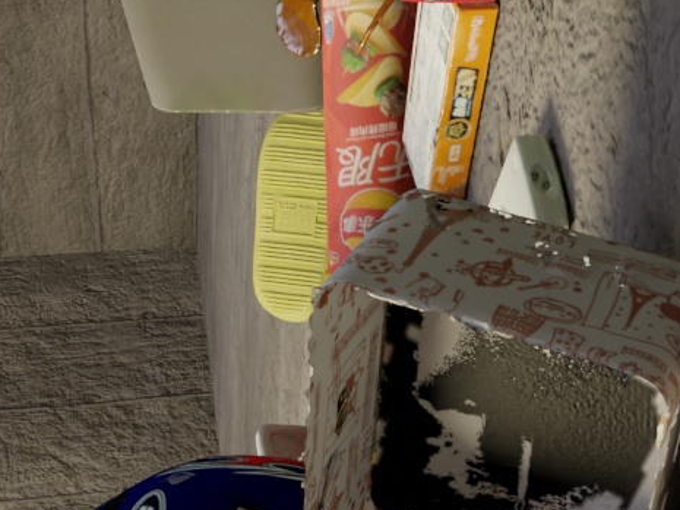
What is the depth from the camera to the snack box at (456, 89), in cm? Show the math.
Edges: (459, 4), (427, 189)
Real size parallel to the image plane: about 11.1 cm
Apparent size = sqrt((459 - 427)^2 + (189 - 4)^2) = 188 px
Focal length: about 1340 px
Depth = focal length * real size / apparent size = 1340 * 11.1 / 188 = 79.1 cm
